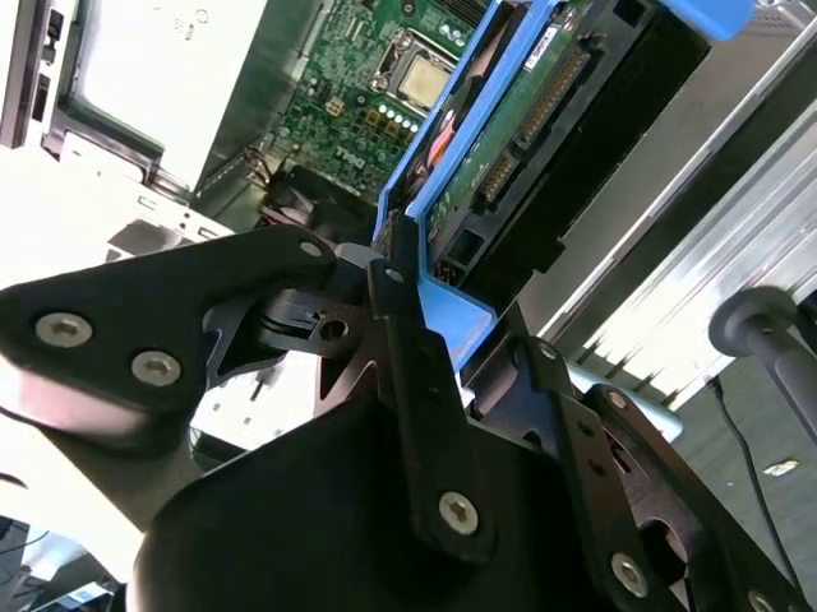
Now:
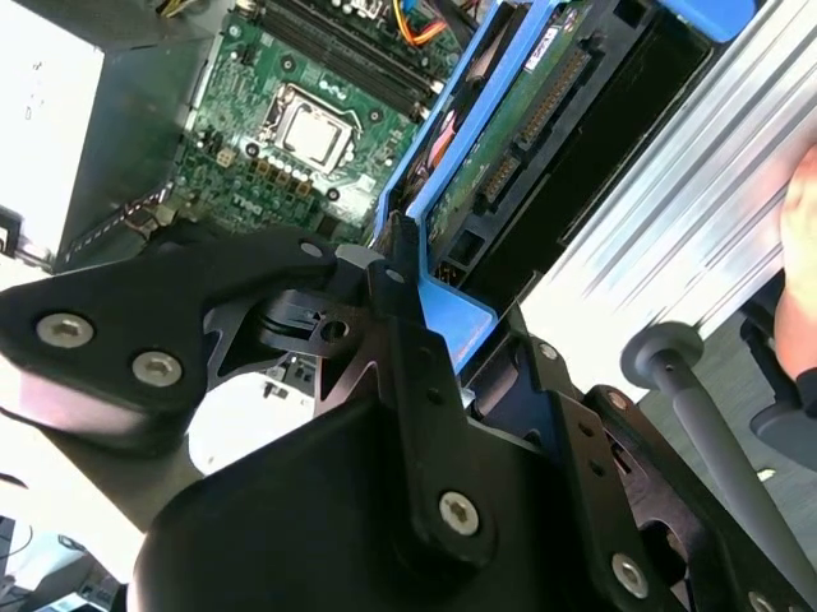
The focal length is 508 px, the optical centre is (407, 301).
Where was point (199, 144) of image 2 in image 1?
[310, 92]
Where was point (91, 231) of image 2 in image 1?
[218, 171]
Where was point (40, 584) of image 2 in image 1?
[56, 574]
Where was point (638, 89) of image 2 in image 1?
moved
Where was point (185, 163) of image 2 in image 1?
[290, 113]
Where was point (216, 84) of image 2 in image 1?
[331, 28]
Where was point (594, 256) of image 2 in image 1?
hidden
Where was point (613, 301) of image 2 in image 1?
[708, 264]
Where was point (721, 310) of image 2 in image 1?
[814, 277]
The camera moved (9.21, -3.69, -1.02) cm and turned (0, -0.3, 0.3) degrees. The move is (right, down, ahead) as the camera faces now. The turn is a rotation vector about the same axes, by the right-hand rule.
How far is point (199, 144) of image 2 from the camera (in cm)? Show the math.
Match in image 1: (310, 92)
Lens distortion: small
Corrected for the turn = (310, 92) rotated by (0, 0.3, -0.3) degrees = (312, 93)
Shift in x = 312 − 199 = 113 px
Pixels from centre = 312 − 407 = -95 px
Depth = (focal length × move right − pixels from centre × move ahead) / shift = (508 × 9.21 − (-95) × (-1.02)) / 113 = (4678.68 − 96.9) / 113 = 4581.78 / 113 = 40.5 cm
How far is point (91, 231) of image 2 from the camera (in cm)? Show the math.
Match in image 1: (218, 171)
Lens distortion: small
Corrected for the turn = (218, 171) rotated by (0, 0.3, -0.3) degrees = (220, 172)
Shift in x = 220 − 91 = 129 px
Pixels from centre = 220 − 407 = -187 px
Depth = (focal length × move right − pixels from centre × move ahead) / shift = (508 × 9.21 − (-187) × (-1.02)) / 129 = (4678.68 − 190.74) / 129 = 4487.94 / 129 = 34.8 cm
